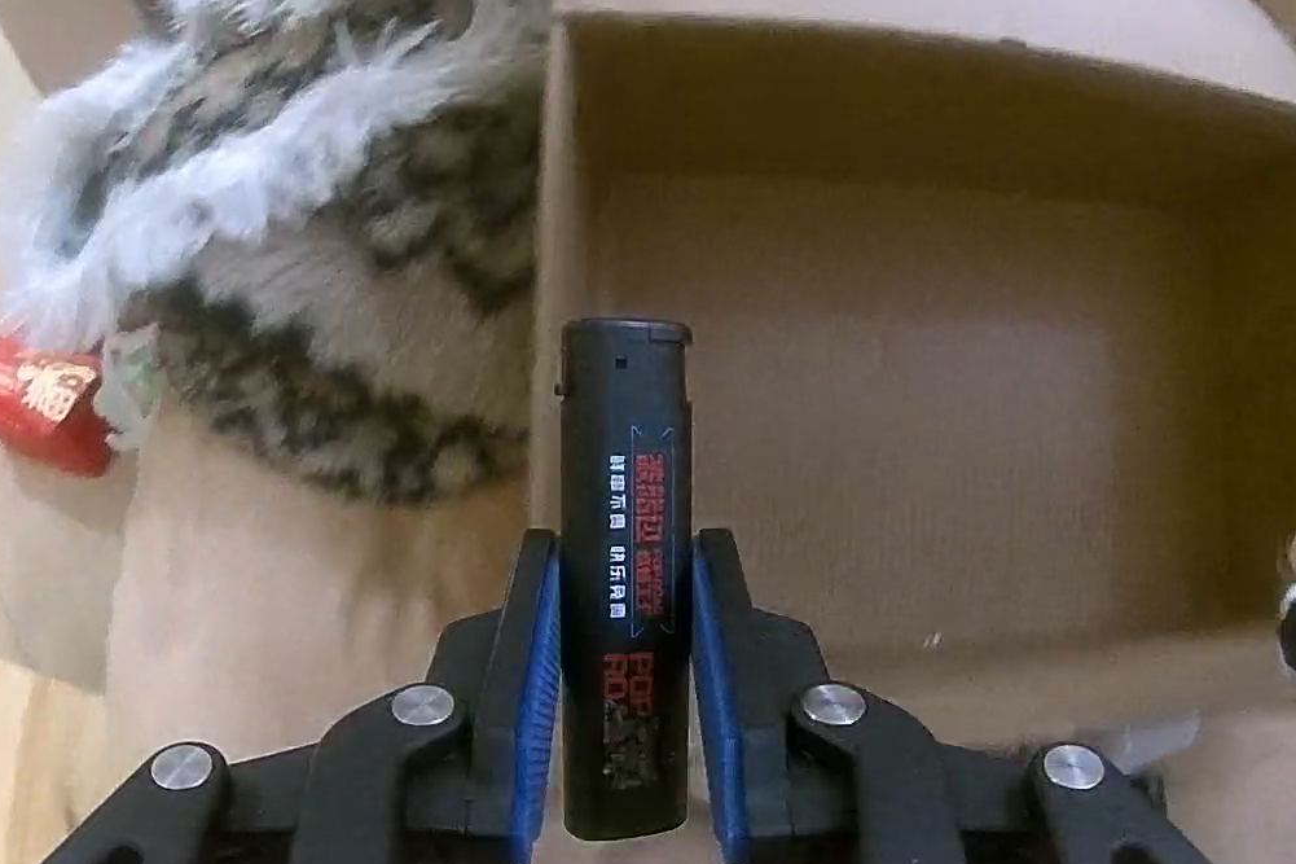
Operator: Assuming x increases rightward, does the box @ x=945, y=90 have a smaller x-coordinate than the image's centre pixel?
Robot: no
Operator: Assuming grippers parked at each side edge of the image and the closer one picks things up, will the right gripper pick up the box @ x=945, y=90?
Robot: yes
